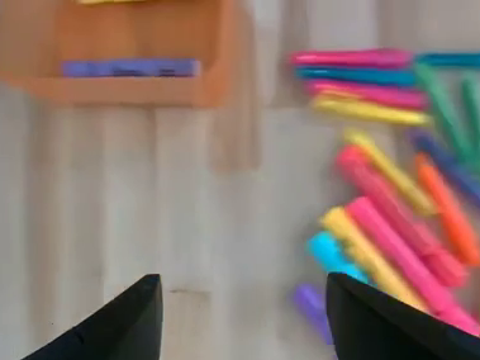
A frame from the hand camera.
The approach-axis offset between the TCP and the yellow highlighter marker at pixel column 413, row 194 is 18 cm.
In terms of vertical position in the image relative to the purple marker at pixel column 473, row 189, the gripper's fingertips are further down.
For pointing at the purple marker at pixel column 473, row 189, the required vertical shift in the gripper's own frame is down.
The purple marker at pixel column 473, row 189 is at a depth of 28 cm.
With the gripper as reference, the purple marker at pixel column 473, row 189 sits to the right.
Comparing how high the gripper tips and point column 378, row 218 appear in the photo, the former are lower.
